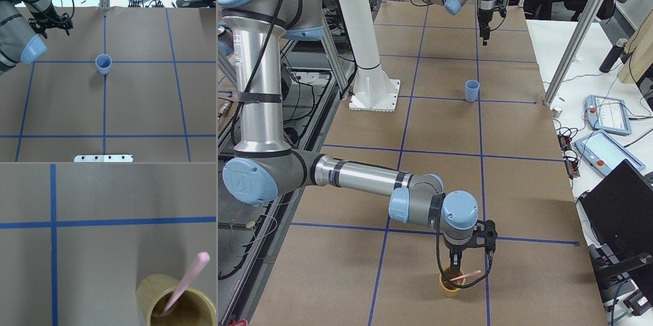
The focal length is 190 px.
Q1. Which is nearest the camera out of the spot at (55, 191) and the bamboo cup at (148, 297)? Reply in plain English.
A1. In the comparison between the spot at (55, 191) and the bamboo cup at (148, 297), the closer to the camera is the bamboo cup at (148, 297).

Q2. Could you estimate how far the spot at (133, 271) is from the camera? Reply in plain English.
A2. The picture puts the spot at (133, 271) at a depth of 0.341m.

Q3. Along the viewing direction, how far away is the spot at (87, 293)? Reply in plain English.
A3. The spot at (87, 293) has a depth from the camera of 0.344m.

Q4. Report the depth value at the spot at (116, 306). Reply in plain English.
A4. In this image, the depth of the spot at (116, 306) is roughly 0.341m.

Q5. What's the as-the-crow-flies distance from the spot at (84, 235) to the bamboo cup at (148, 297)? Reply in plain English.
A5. A straight line from the spot at (84, 235) to the bamboo cup at (148, 297) would be 0.164m long.

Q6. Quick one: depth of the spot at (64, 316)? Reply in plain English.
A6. Measured from the camera, the spot at (64, 316) is 0.344m away.

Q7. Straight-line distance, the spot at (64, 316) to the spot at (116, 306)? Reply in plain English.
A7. The distance separating the spot at (64, 316) and the spot at (116, 306) is roughly 0.094m.

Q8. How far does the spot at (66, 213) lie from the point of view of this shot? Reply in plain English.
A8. The range from the camera to the spot at (66, 213) is 0.348m.

